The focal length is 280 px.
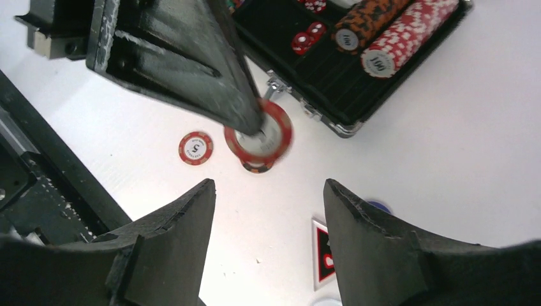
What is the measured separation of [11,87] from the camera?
1.195 feet

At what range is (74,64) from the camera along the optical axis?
1.186ft

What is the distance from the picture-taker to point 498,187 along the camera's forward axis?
289 mm

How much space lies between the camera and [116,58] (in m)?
0.130

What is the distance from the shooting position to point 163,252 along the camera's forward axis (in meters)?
0.075

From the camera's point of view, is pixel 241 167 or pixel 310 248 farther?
pixel 241 167

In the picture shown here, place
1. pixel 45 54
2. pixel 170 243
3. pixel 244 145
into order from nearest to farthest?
pixel 170 243 < pixel 45 54 < pixel 244 145

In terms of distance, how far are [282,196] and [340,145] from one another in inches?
3.44

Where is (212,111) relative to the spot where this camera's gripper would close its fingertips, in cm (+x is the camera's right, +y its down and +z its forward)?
(-3.1, -3.9, -0.2)

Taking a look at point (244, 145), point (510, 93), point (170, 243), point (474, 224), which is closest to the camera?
point (170, 243)

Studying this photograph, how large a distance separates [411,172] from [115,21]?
0.296 metres

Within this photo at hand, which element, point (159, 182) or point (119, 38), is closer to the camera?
point (119, 38)

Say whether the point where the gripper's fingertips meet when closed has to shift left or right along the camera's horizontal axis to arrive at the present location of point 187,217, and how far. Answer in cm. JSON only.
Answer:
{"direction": "left", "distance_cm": 2.8}

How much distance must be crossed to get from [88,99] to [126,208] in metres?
0.152

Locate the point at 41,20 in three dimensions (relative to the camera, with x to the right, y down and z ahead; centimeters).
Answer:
(-9.3, -5.4, 11.0)

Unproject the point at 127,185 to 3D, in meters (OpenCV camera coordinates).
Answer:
(-0.170, 0.038, 0.321)

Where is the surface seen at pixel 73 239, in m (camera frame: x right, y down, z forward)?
(-0.226, 0.098, 0.308)

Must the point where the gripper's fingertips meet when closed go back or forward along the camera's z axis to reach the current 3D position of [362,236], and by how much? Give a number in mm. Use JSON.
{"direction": "back", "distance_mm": 62}

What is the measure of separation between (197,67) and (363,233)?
0.107m

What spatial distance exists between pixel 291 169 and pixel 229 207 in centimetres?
8.2

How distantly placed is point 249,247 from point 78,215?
203 millimetres

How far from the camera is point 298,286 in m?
0.284

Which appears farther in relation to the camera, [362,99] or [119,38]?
[362,99]

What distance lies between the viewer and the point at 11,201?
0.318m

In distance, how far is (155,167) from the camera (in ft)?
1.058

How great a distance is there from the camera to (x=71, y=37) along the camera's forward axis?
0.380 ft

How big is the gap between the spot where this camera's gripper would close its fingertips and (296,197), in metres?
0.159
